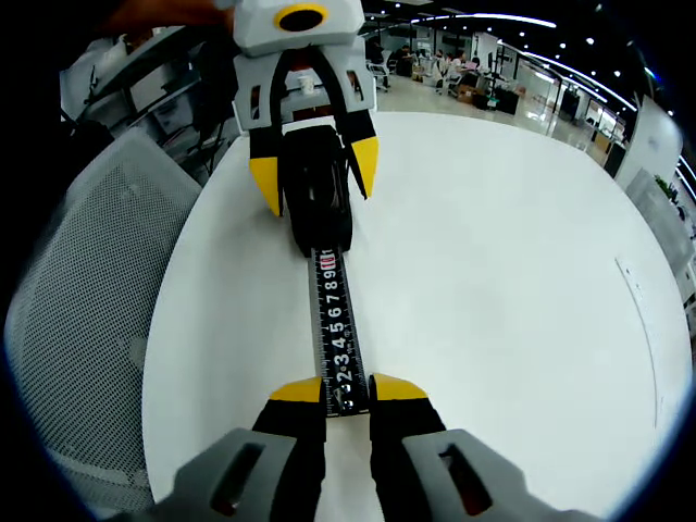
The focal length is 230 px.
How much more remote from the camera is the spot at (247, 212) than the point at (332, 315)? 0.091 meters
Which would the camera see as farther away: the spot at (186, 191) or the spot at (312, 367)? the spot at (186, 191)
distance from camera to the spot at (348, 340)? 0.126 meters
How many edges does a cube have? Twelve edges
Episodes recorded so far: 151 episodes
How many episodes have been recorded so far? 151 episodes have been recorded so far.
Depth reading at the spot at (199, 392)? 0.121 meters
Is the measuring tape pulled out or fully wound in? Partly pulled out
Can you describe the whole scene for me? A white table fills most of the view, with one gripper holding the end of a black measuring tape and another holding its case. A grey mesh chair back is on the left. Behind the table is a large office with people, desks and bright ceiling lights.
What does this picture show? Two grippers with yellow-tipped fingers hold a black tape measure stretched out over a white table.
